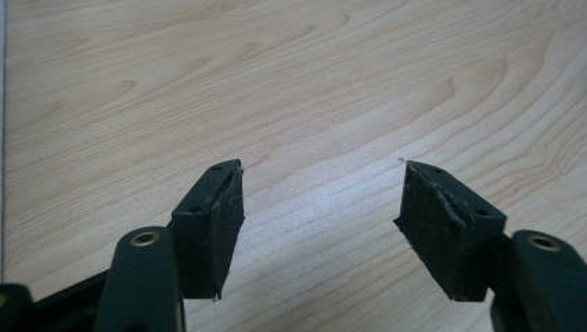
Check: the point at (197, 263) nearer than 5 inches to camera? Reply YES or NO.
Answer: YES
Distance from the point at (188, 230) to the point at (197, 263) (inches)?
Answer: 0.4 inches
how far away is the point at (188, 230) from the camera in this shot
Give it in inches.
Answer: 2.9 inches
